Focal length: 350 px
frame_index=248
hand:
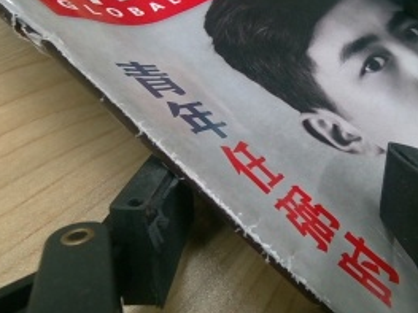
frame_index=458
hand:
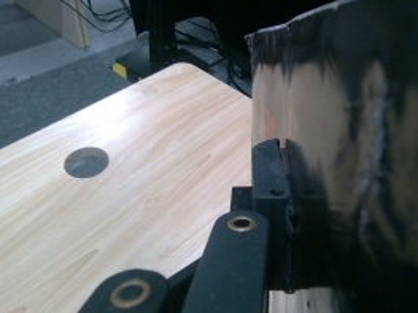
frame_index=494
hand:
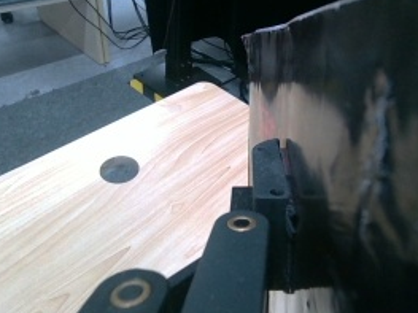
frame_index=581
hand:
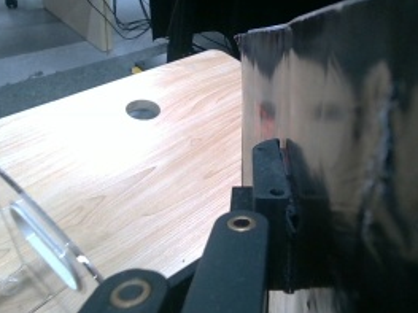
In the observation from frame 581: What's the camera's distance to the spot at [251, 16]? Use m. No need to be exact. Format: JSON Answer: {"estimate_m": 1.56}
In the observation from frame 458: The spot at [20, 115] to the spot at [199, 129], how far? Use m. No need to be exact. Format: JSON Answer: {"estimate_m": 1.08}
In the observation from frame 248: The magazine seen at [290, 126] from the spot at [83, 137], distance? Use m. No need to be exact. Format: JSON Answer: {"estimate_m": 0.07}
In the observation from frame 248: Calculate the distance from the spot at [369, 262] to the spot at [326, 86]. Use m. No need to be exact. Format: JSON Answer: {"estimate_m": 0.06}
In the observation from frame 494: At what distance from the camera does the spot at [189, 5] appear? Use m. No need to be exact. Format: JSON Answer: {"estimate_m": 1.43}
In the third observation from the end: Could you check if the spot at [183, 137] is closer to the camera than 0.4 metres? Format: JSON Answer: {"estimate": false}
